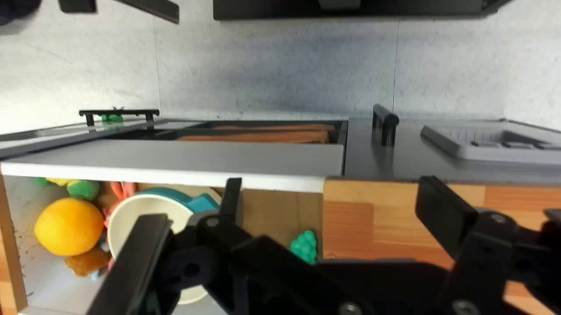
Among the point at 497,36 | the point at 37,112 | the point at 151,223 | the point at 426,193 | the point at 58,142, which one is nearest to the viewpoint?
the point at 151,223

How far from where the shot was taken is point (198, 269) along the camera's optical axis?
11.4cm

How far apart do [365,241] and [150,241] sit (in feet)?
0.592

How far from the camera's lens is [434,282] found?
0.287 ft

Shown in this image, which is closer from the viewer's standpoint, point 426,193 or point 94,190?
point 426,193

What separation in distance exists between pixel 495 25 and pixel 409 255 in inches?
28.36

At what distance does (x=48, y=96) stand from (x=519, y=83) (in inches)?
51.14

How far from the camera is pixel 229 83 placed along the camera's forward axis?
2.891 ft

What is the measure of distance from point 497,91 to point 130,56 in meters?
0.954

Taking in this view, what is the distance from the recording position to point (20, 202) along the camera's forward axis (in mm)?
336

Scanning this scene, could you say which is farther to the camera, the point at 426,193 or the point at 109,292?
the point at 426,193

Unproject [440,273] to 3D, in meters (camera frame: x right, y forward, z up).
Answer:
(0.046, 0.091, -0.033)

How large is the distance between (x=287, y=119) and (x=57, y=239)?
0.621 m

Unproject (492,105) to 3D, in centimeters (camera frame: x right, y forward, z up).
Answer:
(50.2, 75.8, 12.3)

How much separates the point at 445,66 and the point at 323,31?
0.304 metres

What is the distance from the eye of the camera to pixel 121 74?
3.071ft

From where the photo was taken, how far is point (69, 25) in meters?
0.927

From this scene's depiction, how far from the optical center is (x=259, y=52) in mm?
843

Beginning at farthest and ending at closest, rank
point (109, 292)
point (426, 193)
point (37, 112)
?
point (37, 112) → point (426, 193) → point (109, 292)

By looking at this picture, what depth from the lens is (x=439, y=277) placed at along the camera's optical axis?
8.9 centimetres

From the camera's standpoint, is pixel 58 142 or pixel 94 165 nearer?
pixel 94 165

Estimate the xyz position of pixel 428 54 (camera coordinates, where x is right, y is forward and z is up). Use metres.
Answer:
(0.352, 0.762, 0.245)

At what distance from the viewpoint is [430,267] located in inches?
3.73
